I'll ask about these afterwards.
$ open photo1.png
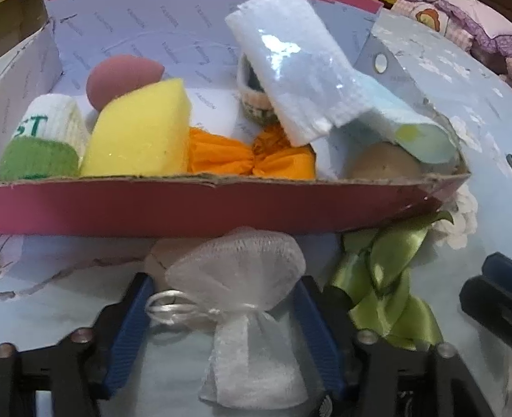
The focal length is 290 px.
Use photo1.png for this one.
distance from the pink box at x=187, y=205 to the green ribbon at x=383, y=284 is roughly 0.10 m
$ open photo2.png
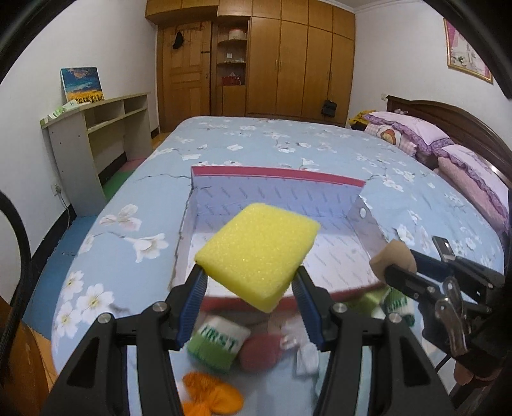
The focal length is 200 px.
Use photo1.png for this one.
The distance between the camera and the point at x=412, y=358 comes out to 0.07 m.
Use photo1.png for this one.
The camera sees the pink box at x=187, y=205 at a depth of 0.10 m.
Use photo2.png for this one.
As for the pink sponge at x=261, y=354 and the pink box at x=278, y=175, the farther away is the pink box.
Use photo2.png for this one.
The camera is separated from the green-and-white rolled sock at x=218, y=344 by 0.15 m.
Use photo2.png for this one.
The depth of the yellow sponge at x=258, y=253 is 0.11 m.
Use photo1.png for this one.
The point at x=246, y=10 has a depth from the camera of 0.11 m.
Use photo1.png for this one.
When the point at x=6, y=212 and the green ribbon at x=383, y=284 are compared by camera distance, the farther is the green ribbon at x=383, y=284.
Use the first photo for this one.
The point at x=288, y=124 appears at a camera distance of 0.13 m.
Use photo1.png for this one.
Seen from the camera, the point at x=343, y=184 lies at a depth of 0.11 m.
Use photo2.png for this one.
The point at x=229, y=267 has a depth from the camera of 0.10 m.
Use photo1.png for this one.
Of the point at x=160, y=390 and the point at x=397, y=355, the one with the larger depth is the point at x=160, y=390.
